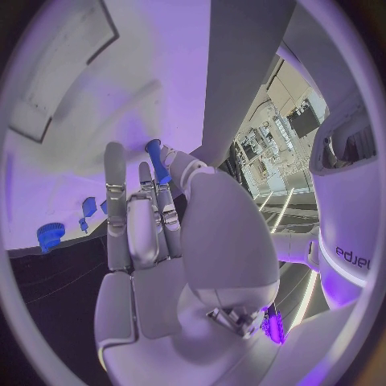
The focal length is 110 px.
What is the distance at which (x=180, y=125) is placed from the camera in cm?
13.6

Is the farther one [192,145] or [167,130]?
[192,145]

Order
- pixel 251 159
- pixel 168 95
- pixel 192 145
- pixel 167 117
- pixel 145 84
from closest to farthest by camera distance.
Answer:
pixel 145 84, pixel 168 95, pixel 167 117, pixel 192 145, pixel 251 159

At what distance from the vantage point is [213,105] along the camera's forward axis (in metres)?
0.137

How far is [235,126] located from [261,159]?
350.5 centimetres

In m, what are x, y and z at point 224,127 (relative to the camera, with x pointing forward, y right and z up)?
(0.224, 0.081, 0.119)

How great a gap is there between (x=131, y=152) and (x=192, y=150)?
0.462 feet

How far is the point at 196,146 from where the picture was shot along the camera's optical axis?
225 millimetres

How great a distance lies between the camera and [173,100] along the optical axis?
95 millimetres

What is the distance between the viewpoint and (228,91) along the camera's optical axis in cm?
12.6

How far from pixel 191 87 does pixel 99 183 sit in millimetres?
147

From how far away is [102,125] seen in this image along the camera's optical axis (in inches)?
2.58

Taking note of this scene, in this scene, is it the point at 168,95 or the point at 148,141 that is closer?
the point at 168,95

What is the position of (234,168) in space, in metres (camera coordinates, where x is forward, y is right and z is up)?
(0.628, 0.278, 0.118)

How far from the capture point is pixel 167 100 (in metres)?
0.092

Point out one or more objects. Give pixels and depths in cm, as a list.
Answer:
- blue peg [157,160]: 11.9 cm

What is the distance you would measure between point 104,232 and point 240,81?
508mm

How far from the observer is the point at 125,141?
97 mm
